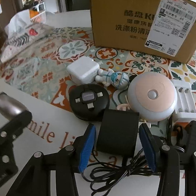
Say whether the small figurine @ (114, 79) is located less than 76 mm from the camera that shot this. nope
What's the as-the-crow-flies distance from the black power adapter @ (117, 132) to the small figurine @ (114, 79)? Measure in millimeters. 80 mm
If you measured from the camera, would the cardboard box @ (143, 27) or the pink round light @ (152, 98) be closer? the pink round light
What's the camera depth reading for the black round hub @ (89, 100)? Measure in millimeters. 141 mm
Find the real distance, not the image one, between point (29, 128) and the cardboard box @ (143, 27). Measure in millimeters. 269 mm
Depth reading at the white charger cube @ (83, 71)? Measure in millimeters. 169 mm
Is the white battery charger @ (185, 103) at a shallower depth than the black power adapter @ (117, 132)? nope
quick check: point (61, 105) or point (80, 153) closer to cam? point (80, 153)
